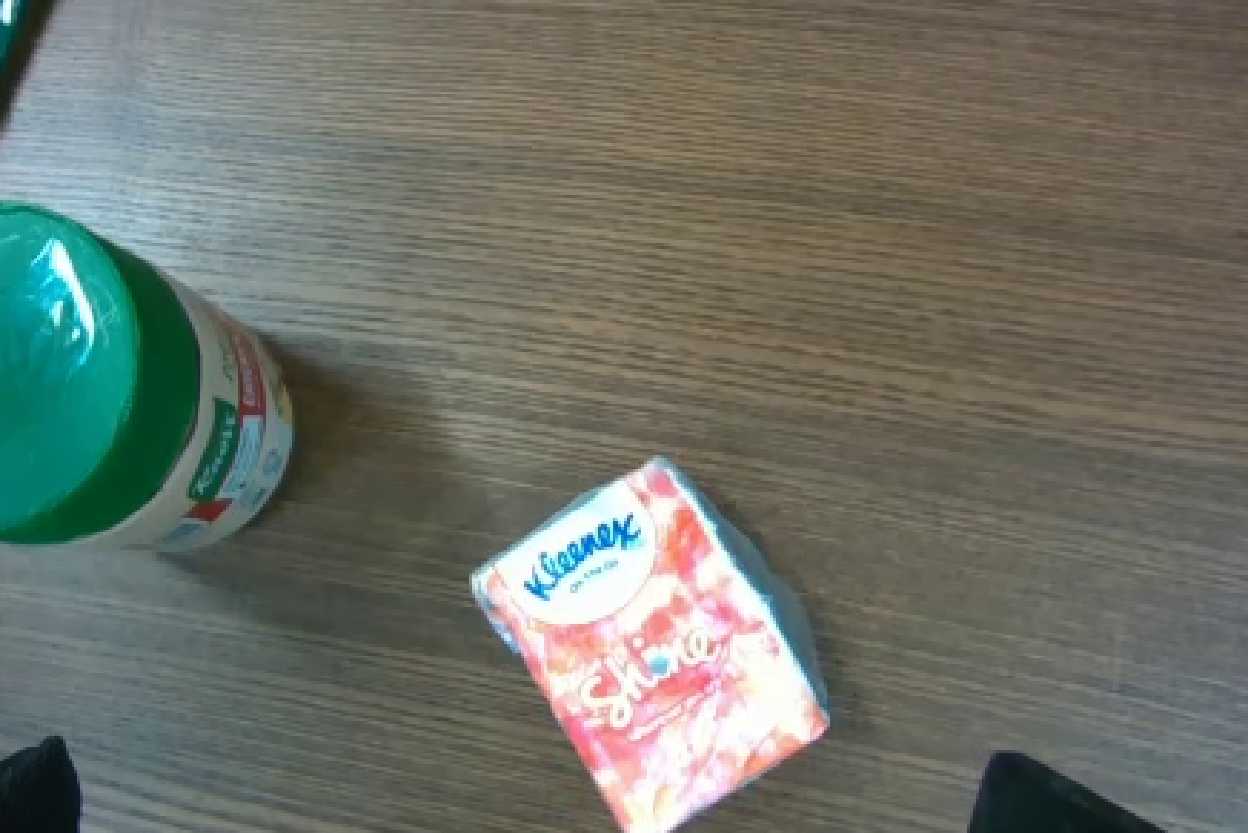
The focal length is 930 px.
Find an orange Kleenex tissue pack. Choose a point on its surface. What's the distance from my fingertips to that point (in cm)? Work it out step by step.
Where the fingertips would meet: pixel (521, 797), depth ≈ 9.5 cm
Orange Kleenex tissue pack: pixel (636, 602), depth ≈ 21.1 cm
Ahead = object depth - fingertip depth = 21.1 - 9.5 = 11.6 cm
Right of the fingertips ≈ 2.6 cm
Down from the fingertips ≈ -0.2 cm
Distance = sqrt(ahead^2 + right^2 + down^2) = sqrt(11.6^2 + 2.6^2 + (-0.2)^2) = 11.9 cm
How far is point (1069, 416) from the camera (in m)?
0.230
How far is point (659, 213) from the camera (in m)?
0.249
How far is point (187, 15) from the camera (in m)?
0.274
